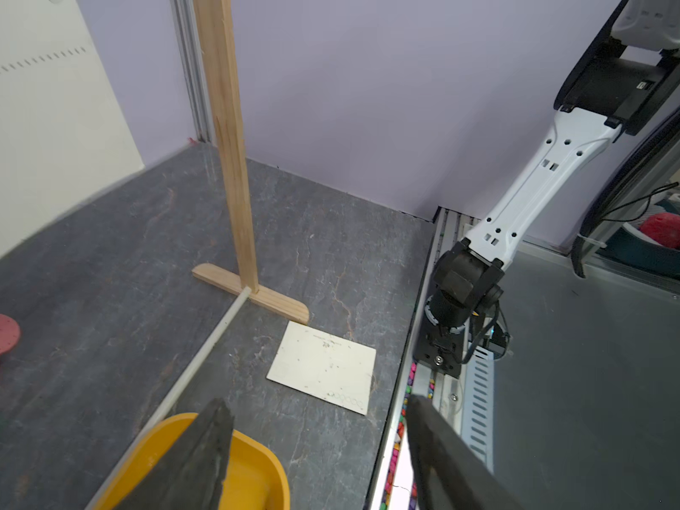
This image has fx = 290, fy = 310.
How far left or right should I steer the arm to line up with the yellow tray at column 256, row 487, in cm?
That's 6.2 cm left.

How much farther forward along the tool axis is the yellow tray at column 256, row 487 than the fingertips, in cm?
Around 11.1 cm forward.

Up or down, and how much, to bring the fingers in line with the yellow tray at column 256, row 487 in the wrist camera picture, in cm?
27.5 cm down in the wrist view.

